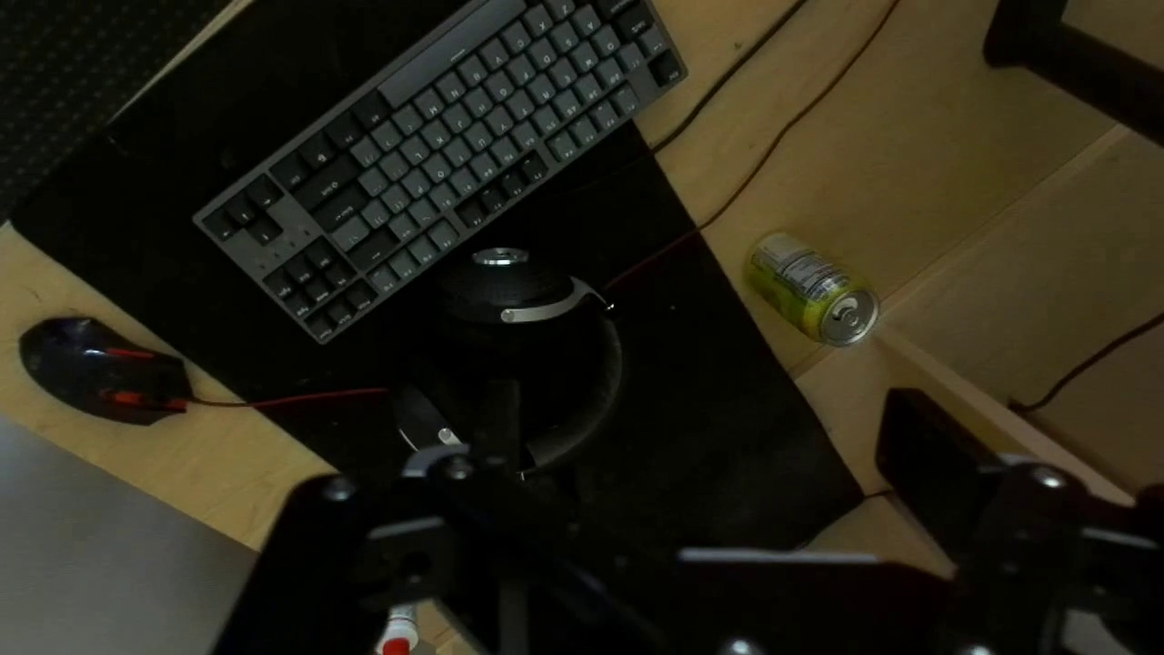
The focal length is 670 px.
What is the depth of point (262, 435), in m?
0.595
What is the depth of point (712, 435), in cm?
73.5
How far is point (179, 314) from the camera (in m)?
0.524
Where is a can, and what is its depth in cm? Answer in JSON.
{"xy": [800, 277], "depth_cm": 55.7}
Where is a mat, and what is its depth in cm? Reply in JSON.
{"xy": [709, 392], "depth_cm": 70.4}
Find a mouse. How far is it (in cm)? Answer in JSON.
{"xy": [101, 369], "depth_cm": 50.2}
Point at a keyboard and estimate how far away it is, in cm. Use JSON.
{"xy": [446, 155], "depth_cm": 48.7}
